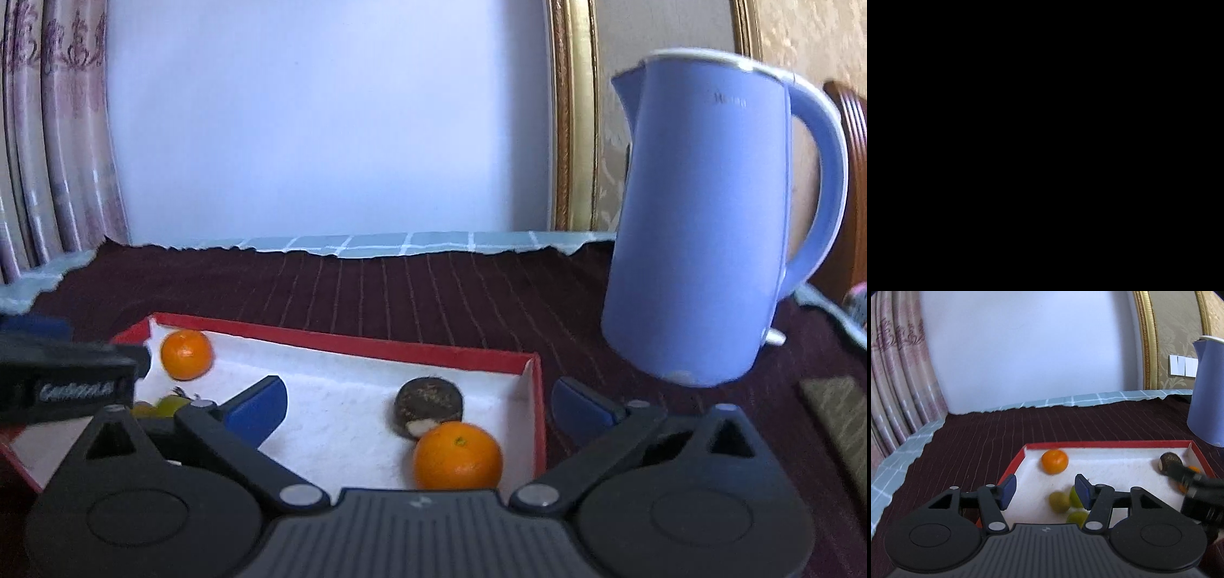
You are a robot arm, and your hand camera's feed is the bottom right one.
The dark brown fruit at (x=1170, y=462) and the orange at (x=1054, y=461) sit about one hundred eighty-five millimetres from each other.
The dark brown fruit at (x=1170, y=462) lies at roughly one hundred ninety-nine millimetres from the camera.
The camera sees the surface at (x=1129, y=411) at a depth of four hundred one millimetres.
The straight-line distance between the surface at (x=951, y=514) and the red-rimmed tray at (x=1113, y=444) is two hundred fifty millimetres.
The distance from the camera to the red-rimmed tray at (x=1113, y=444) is two hundred fifty-six millimetres.
